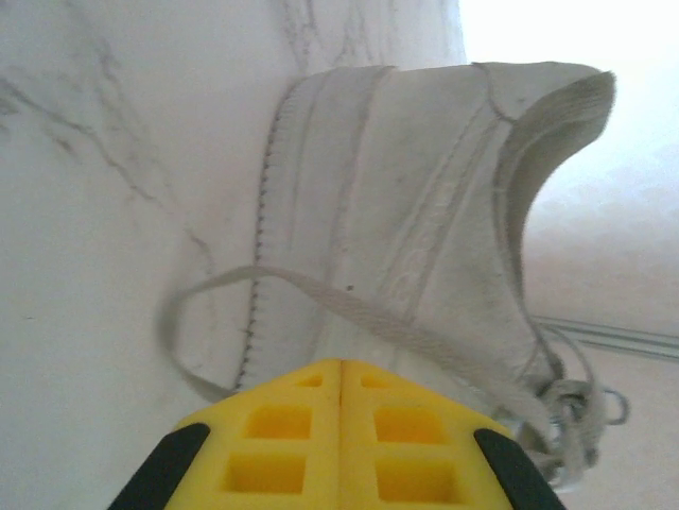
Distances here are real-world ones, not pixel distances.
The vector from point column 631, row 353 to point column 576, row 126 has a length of 78 cm.
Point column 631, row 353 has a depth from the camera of 74 cm.
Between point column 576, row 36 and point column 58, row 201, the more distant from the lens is point column 576, row 36.
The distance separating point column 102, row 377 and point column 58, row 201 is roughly 5 cm.
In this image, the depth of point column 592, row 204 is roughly 52 cm.
